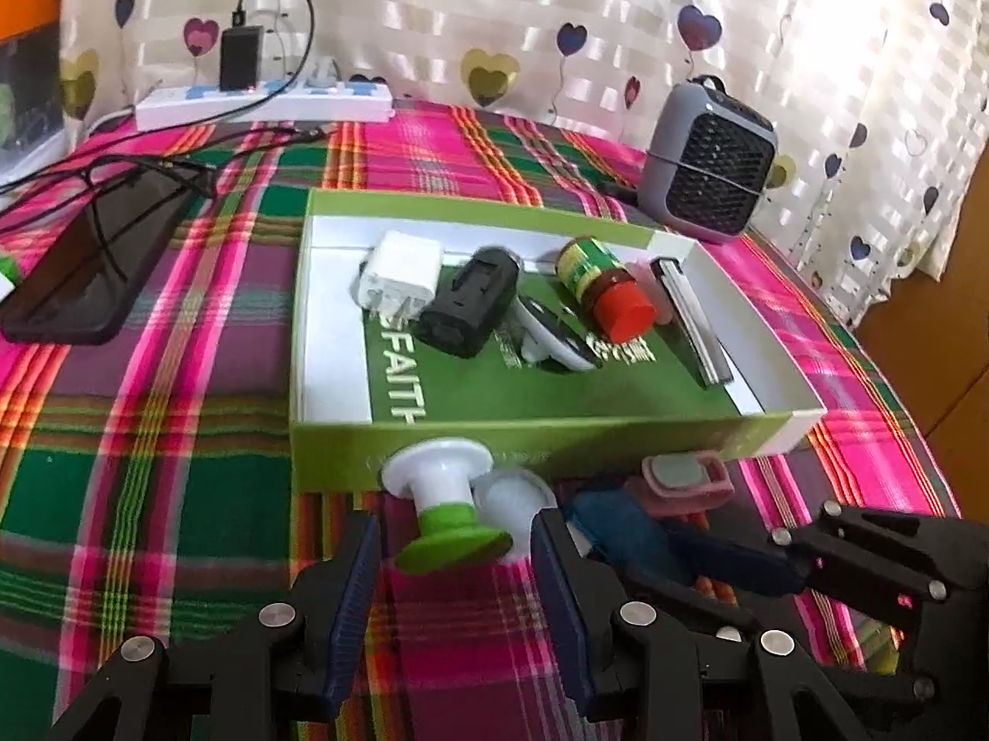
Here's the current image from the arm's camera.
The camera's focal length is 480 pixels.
Please check if the white charger @ (398, 280)'s width goes beyond 2 cm. Return JSON. Answer: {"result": true}
Using depth, how far is the white charger @ (398, 280) from the power strip @ (342, 101), in cm? Return JSON. Answer: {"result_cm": 30}
